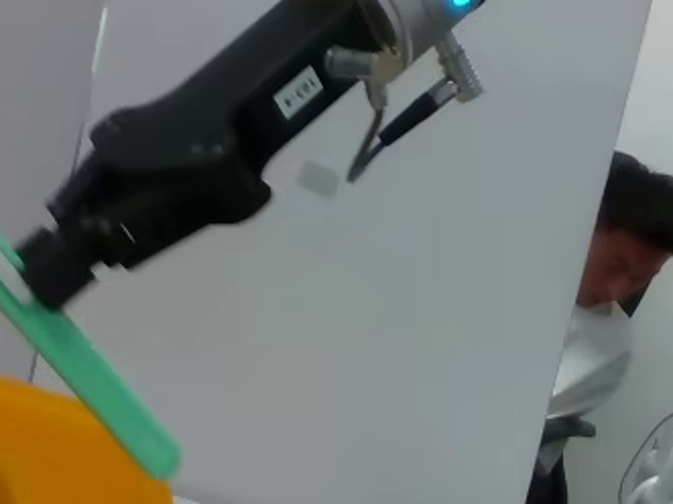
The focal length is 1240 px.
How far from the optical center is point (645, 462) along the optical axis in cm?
208.7

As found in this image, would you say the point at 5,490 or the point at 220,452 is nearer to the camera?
the point at 5,490

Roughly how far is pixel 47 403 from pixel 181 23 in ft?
1.369

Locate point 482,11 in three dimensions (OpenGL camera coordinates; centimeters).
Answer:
(10.4, 17.2, -90.6)

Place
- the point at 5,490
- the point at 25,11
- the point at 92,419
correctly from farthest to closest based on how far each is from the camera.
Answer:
the point at 25,11
the point at 92,419
the point at 5,490

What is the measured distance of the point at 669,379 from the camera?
258.4 centimetres

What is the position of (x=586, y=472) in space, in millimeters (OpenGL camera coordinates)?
(528, -468, -2636)

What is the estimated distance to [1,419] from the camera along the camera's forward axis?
62.8 centimetres

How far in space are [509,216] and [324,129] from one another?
151 mm

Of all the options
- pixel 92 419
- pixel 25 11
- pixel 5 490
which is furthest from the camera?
pixel 25 11

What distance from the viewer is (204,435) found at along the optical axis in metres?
0.950

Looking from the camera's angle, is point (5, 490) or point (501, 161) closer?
point (5, 490)

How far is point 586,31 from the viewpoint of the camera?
89.2 cm

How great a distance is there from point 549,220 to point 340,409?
0.207 metres

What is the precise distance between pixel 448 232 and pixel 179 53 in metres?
0.248

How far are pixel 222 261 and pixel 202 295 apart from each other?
32 millimetres

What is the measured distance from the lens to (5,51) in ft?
2.790

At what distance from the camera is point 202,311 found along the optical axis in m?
0.952

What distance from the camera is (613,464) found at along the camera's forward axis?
262.5cm

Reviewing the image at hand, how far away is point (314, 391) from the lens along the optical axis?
0.931 meters

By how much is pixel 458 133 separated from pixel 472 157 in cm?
2.1

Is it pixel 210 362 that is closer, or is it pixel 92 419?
pixel 92 419

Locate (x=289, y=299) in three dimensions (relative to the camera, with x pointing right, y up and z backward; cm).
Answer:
(-3.5, -3.6, -93.7)
